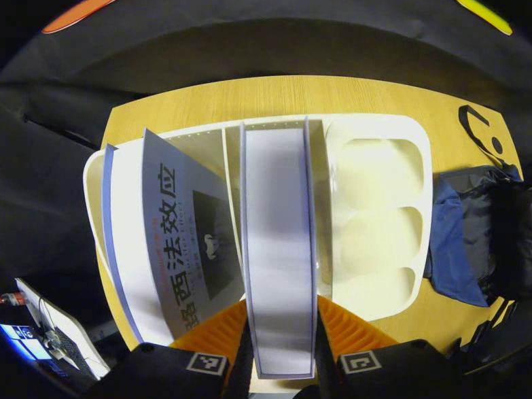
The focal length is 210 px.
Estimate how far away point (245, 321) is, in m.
0.11
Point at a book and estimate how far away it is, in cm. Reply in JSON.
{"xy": [277, 208], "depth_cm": 11.2}
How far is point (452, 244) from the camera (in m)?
0.32
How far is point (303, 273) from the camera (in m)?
0.11
